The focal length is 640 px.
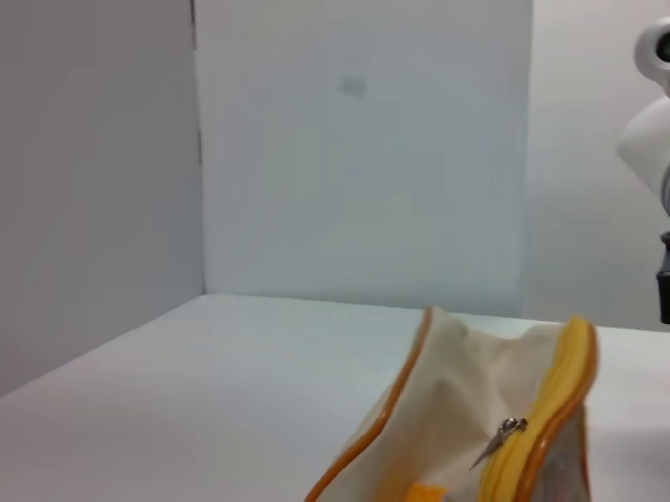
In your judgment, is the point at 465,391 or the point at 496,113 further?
the point at 496,113

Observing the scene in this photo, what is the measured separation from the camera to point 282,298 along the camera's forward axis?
2.705ft

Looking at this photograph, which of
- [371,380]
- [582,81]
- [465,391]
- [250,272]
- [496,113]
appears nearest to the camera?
[465,391]

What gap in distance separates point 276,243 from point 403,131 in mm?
216

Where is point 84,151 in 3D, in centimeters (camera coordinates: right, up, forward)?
(-22.8, 9.7, 60.3)

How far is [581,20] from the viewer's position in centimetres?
134.0

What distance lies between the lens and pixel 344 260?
0.813 m

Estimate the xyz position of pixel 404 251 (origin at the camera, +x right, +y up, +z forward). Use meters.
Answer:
(0.096, 0.003, 0.794)

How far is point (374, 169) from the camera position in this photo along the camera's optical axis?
0.785 metres

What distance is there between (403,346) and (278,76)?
0.373 metres

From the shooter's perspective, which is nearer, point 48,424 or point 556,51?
point 48,424

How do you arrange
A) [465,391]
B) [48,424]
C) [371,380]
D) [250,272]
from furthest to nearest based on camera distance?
[250,272]
[371,380]
[48,424]
[465,391]

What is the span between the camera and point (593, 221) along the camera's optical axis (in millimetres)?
1345

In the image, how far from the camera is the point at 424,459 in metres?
0.235

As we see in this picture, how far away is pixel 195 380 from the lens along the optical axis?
551mm

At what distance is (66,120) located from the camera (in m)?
0.578

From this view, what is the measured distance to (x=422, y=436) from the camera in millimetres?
236

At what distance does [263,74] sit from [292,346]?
0.356m

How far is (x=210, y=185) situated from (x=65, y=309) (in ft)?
0.980

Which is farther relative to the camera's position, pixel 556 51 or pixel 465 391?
pixel 556 51

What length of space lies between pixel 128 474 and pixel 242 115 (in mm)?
515

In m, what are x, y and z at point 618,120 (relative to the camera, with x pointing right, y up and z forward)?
(0.589, 0.271, 1.308)

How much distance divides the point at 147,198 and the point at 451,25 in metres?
0.397
